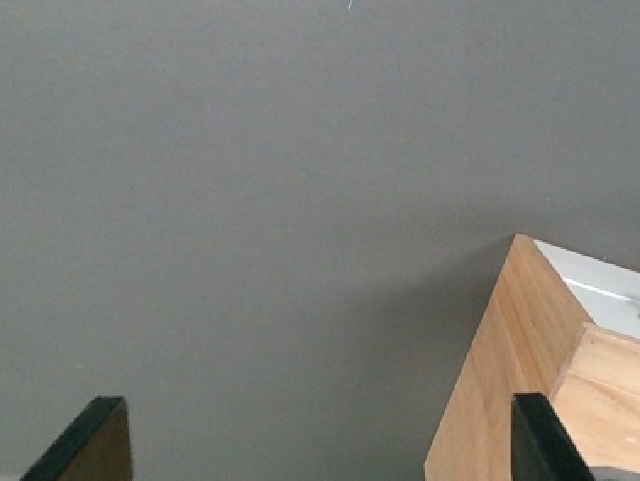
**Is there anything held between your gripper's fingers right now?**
No, the fingers are apart with nothing held between them.

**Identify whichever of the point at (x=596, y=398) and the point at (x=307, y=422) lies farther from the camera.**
That's the point at (x=307, y=422).

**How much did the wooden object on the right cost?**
I can't tell its price from the photo.

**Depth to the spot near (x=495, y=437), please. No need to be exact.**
Its depth is about 49 centimeters.

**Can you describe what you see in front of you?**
Most of the view is a plain grey surface with a few tiny specks. At the lower right there is a light wooden object with visible grain and a white part inside its edge, casting a soft shadow on the grey. Two dark gripper fingers poke in from the bottom of the view.

